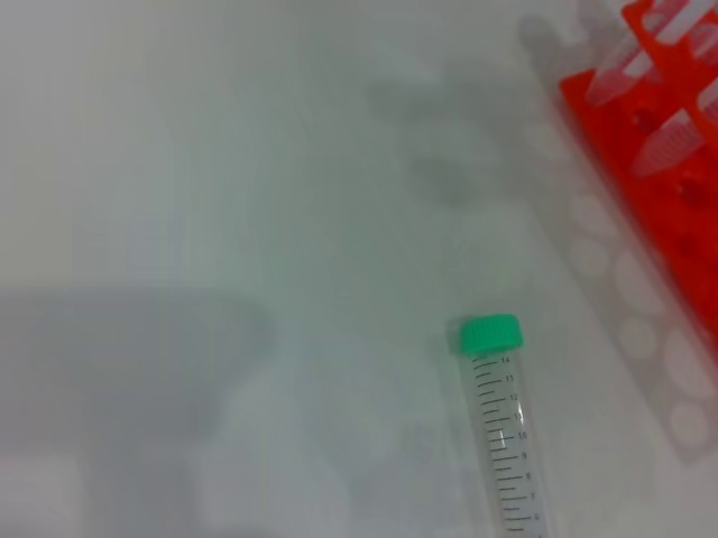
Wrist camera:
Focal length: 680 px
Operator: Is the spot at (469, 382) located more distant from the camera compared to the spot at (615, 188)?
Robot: No.
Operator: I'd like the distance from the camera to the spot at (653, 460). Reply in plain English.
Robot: Maybe 0.243 metres.
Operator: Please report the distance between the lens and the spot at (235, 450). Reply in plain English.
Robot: About 0.203 metres.
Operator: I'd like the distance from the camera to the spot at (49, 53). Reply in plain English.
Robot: Somewhere near 0.233 metres.
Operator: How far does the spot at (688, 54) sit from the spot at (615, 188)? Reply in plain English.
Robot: About 0.058 metres apart.
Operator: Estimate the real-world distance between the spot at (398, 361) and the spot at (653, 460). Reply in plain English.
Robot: My estimate is 0.099 metres.
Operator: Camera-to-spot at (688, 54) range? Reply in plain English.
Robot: Roughly 0.242 metres from the viewpoint.
